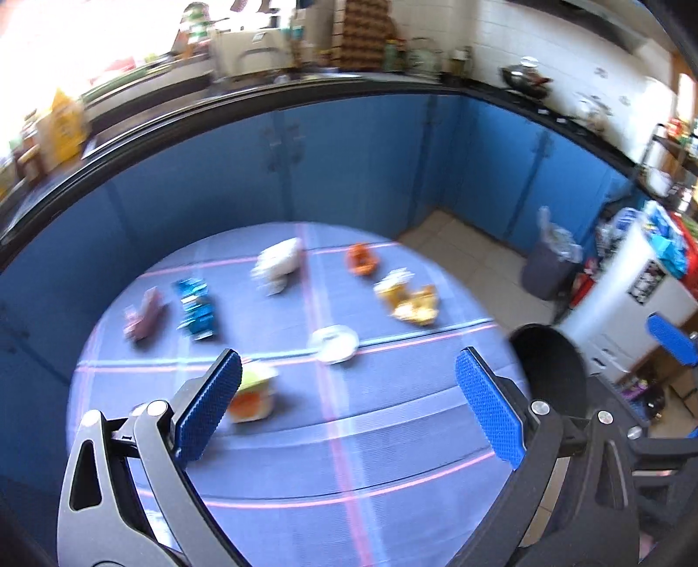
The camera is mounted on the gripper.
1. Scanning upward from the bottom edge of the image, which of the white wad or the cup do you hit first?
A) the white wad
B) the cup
B
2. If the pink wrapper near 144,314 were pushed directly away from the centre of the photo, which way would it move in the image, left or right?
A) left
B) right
A
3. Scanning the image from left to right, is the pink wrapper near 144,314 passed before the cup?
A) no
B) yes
B
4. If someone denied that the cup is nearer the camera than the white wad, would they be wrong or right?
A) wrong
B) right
A
